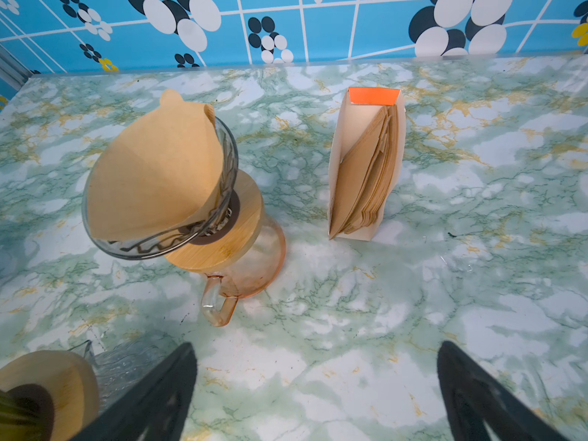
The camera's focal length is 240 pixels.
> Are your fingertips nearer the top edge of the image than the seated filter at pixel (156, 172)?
no
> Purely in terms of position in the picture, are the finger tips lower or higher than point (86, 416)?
higher
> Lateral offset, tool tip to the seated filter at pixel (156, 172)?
left: 5.0 in
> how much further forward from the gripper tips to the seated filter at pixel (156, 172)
5.1 in
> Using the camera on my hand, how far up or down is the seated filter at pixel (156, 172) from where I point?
up: 1.1 in
